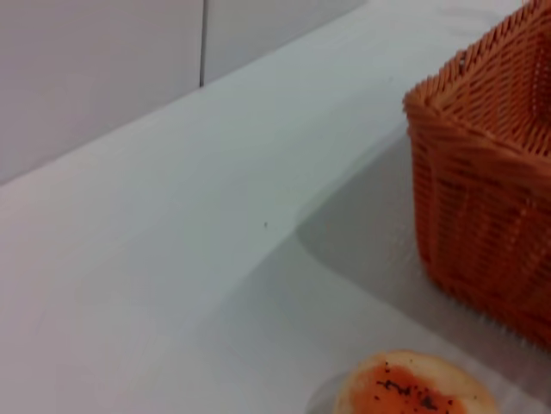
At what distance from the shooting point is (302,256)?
0.394 metres

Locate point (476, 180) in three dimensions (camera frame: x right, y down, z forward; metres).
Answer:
(0.114, -0.016, 0.292)

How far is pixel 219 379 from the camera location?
12.51 inches

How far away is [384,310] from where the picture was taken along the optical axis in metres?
0.360

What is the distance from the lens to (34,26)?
393 mm

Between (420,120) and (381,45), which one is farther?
(381,45)

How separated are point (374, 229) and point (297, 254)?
7.0cm

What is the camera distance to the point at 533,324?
12.88 inches

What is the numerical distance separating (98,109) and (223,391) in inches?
11.31

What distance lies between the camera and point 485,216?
0.301 meters

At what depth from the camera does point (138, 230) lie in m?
0.407

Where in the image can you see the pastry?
(413, 395)

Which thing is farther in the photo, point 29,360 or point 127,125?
point 127,125

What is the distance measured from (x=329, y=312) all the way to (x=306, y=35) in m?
0.428

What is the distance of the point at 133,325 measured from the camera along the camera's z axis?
0.342 m

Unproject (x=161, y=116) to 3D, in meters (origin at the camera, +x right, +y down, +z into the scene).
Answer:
(-0.108, -0.093, 0.526)

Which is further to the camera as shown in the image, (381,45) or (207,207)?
(381,45)

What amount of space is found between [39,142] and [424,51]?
462mm
